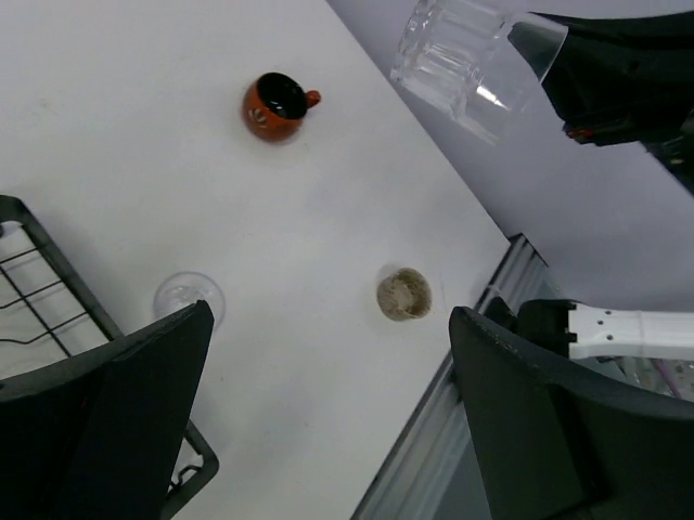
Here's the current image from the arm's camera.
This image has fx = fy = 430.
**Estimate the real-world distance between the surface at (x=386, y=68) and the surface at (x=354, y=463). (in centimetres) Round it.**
70 centimeters.

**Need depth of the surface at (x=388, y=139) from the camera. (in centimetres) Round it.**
73 centimeters.

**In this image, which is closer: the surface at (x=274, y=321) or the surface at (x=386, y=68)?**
The surface at (x=274, y=321).

